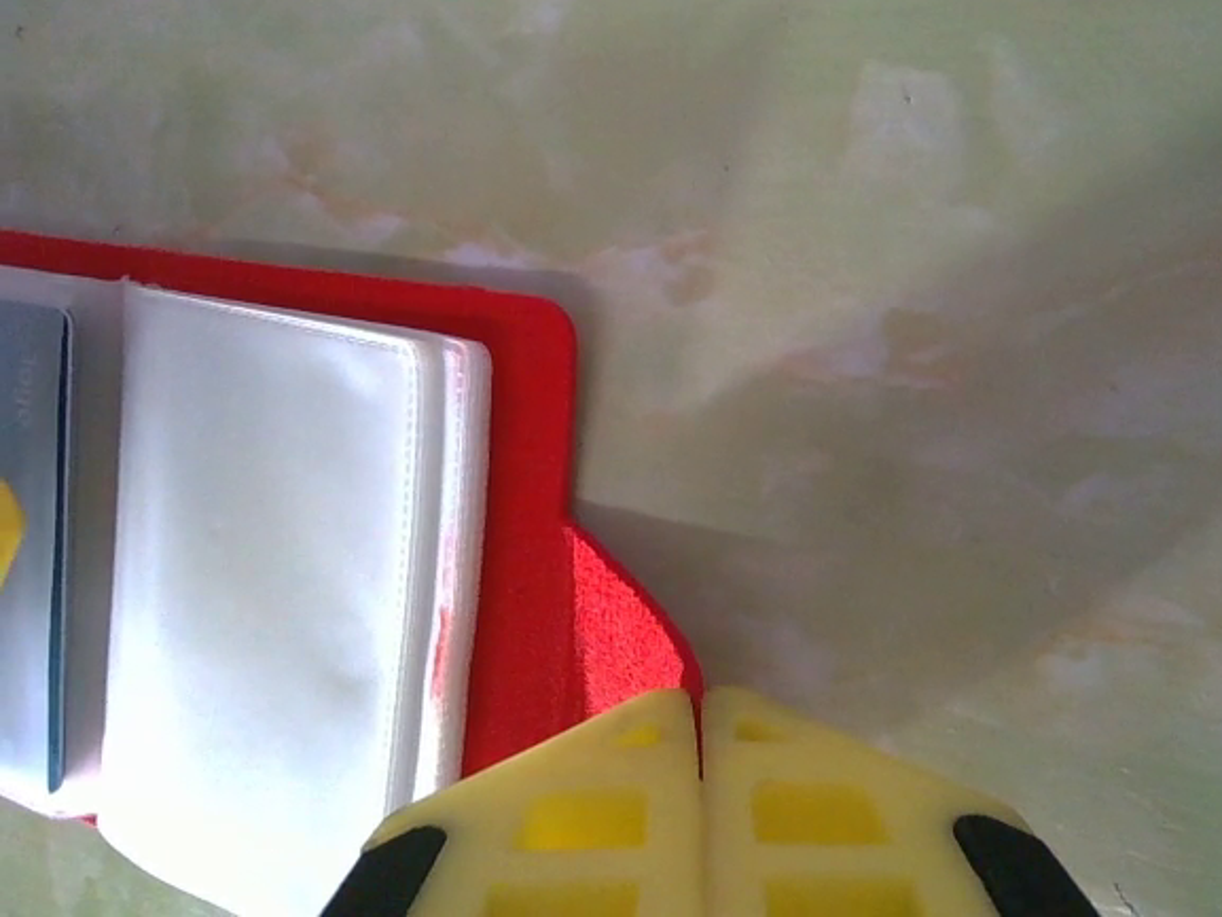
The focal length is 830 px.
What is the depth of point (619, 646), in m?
0.11
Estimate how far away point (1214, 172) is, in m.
0.09
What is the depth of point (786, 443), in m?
0.10
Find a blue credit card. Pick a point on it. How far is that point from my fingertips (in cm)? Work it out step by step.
Where the fingertips would meet: at (699, 733), depth ≈ 9.3 cm
Blue credit card: at (34, 333), depth ≈ 13.7 cm
Forward = object depth - fingertip depth = 13.7 - 9.3 = 4.4 cm
Right of the fingertips ≈ -11.0 cm
Down from the fingertips ≈ -4.9 cm
Distance = √(forward² + right² + down²) = √(4.4² + (-11.0)² + (-4.9)²) = 12.8 cm
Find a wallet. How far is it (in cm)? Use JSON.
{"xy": [342, 600], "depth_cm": 12.0}
